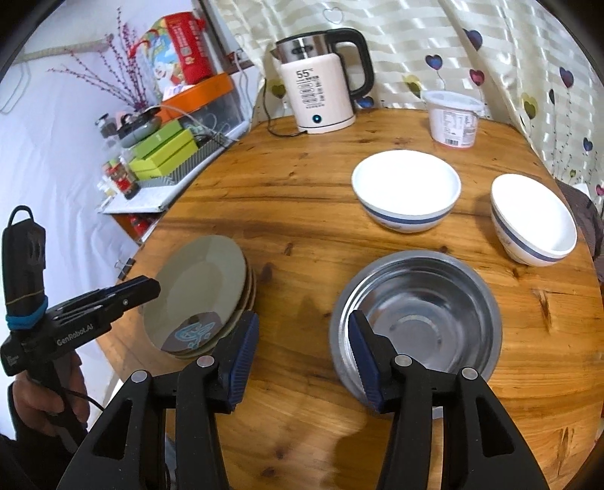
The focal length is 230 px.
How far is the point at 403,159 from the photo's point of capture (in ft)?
0.758

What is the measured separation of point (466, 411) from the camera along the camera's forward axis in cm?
4.5

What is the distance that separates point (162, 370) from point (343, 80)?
23.50 inches

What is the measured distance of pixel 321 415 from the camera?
152 millimetres

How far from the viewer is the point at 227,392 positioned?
6.5 centimetres

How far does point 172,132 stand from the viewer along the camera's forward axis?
52.2 centimetres

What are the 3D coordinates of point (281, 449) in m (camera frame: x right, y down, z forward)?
(-0.016, 0.157, 0.139)

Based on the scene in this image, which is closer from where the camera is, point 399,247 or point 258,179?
point 399,247

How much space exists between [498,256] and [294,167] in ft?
1.126

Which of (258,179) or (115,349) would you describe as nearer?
(115,349)

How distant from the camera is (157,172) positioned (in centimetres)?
53.2

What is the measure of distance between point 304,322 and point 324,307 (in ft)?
0.078

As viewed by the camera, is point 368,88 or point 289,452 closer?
point 289,452

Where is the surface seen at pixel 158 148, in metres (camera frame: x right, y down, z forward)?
(-0.407, -0.306, 0.519)

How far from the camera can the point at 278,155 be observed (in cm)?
44.2

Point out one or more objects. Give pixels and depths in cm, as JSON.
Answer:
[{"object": "kettle", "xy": [321, 91], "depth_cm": 39.0}, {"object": "white tub", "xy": [453, 117], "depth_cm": 26.9}, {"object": "shiny metal bowl", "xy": [419, 313], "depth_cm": 17.6}]

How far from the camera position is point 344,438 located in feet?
0.441

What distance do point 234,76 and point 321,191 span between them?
66.8 cm
